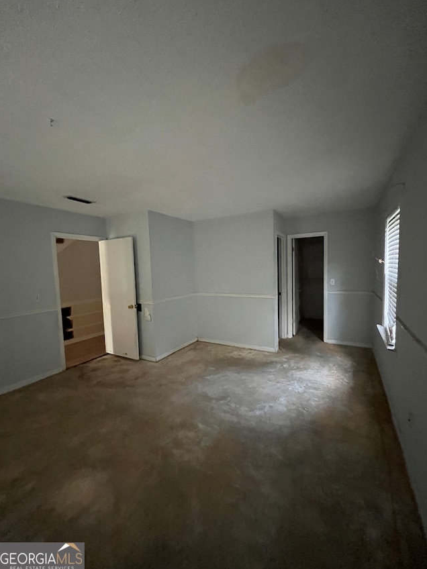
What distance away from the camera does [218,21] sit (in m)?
0.89

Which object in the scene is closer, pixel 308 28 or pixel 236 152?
pixel 308 28

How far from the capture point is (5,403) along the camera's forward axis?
2.75 metres

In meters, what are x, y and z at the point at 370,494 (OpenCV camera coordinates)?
(1.00, 1.34, 1.53)

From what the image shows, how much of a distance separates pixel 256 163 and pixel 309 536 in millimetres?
2590

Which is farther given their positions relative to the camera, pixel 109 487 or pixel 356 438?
pixel 356 438

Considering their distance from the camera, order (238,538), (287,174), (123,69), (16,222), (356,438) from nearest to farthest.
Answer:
1. (123,69)
2. (238,538)
3. (356,438)
4. (287,174)
5. (16,222)

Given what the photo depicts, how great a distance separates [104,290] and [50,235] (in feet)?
3.84

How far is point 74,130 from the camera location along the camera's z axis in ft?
5.06

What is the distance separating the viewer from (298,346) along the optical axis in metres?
4.36

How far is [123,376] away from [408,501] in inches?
124

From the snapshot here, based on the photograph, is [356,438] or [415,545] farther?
[356,438]

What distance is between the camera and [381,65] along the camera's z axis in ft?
3.61

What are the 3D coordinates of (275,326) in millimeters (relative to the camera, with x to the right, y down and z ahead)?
(1072, 722, 4143)

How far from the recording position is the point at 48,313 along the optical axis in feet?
11.4

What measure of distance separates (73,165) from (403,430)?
3.41 m

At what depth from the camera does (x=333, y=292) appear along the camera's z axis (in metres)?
4.37

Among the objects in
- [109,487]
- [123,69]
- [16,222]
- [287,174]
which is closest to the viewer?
[123,69]

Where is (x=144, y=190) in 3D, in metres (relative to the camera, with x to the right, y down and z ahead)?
(-0.81, -1.09, 2.80)

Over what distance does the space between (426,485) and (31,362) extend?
4.13 meters

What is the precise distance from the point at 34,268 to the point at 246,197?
3066 millimetres

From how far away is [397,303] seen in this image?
2.09 metres

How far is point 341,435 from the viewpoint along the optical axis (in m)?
2.06
